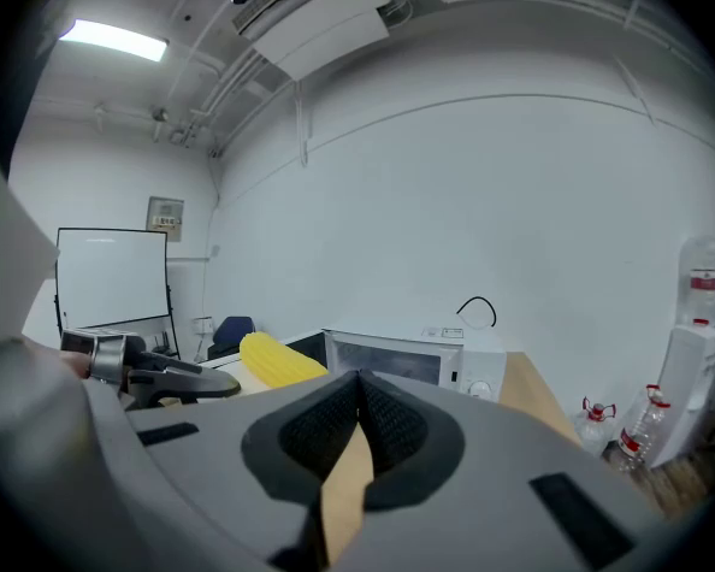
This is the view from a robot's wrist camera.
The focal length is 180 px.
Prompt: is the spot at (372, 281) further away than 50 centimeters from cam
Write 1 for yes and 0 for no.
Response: 1

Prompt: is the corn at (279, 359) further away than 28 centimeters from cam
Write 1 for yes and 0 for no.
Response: 0

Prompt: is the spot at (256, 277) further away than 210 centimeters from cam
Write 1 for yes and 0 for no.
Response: 0

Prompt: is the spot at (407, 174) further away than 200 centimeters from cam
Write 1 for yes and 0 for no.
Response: 0

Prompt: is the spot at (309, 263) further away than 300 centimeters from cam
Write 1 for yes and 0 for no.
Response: 0

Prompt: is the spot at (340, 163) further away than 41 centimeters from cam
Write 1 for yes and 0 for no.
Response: 1

